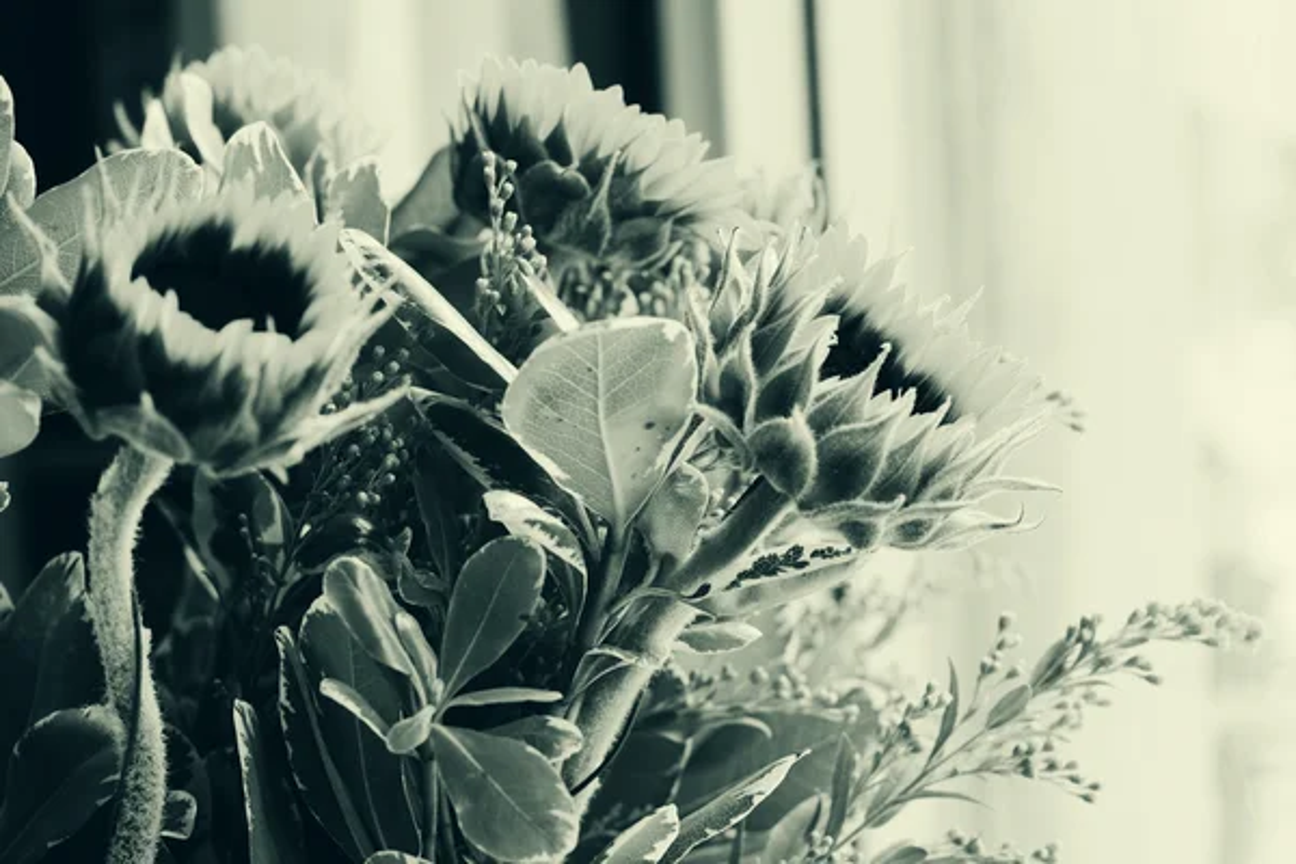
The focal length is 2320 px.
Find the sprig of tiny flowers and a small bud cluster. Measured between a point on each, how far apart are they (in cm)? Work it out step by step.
Sprig of tiny flowers: at (1022, 709), depth ~ 74.3 cm
Small bud cluster: at (506, 266), depth ~ 70.9 cm
Gap across the image ~ 21.4 cm
Depth gap = 74.3 - 70.9 = 3.4 cm
Straight-line distance = sqrt(gap across the image**2 + depth gap**2) = sqrt(21.4**2 + 3.4**2) = 21.7 cm
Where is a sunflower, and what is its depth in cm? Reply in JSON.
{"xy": [867, 394], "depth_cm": 61.0}
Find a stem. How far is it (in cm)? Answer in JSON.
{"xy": [664, 629], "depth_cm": 65.2}
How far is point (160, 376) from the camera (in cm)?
56.6
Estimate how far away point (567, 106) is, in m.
0.73
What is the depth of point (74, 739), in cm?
68.1
